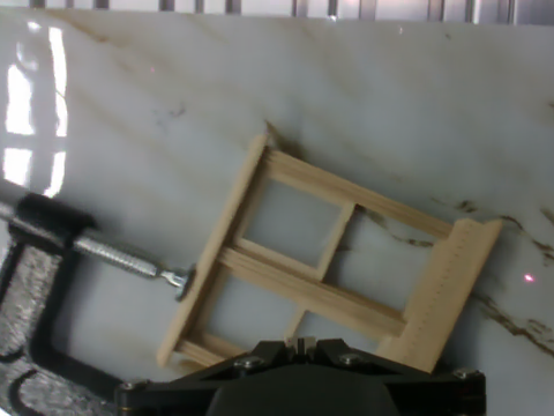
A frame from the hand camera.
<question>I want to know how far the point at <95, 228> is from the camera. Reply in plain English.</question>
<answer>33 cm.</answer>
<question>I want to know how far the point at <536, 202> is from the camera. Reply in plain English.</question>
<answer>30 cm.</answer>
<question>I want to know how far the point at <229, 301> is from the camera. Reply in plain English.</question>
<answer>32 cm.</answer>
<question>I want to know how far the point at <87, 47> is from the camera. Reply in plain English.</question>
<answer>33 cm.</answer>
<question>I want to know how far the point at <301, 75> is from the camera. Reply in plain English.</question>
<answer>31 cm.</answer>
